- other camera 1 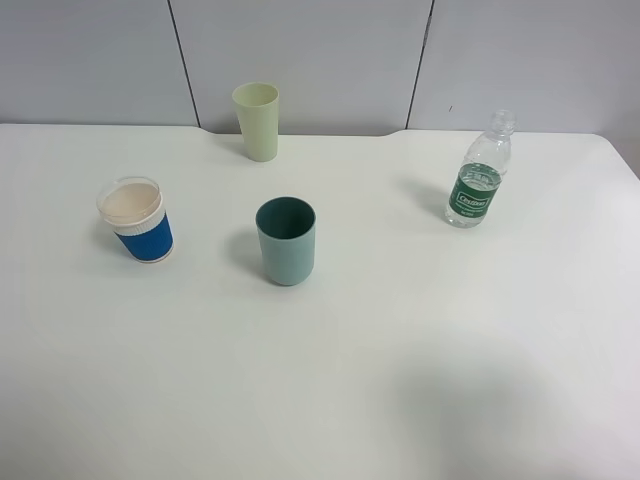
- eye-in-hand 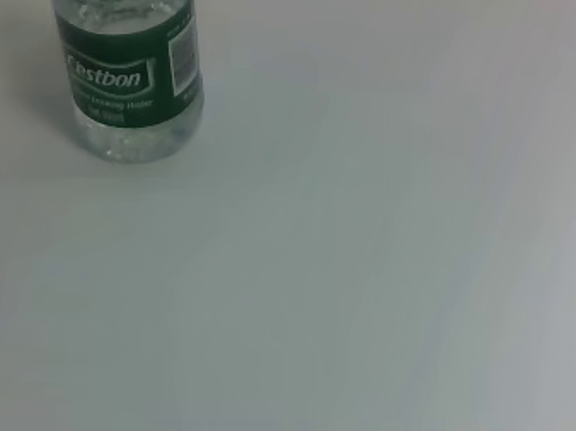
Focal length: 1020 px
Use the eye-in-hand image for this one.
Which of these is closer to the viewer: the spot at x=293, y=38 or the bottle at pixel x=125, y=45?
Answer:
bottle at pixel x=125, y=45
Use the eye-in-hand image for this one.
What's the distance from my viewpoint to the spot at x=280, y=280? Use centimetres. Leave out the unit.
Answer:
42
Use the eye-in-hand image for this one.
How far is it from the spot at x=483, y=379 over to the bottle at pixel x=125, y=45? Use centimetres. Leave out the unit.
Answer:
19
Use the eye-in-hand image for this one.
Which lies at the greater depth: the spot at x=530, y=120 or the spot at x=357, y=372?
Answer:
spot at x=530, y=120
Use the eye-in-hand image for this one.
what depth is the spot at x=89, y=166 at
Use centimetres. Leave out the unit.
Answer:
46
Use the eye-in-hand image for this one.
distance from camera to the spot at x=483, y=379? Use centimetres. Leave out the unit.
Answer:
40
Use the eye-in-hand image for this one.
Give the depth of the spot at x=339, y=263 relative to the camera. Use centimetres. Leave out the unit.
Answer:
43
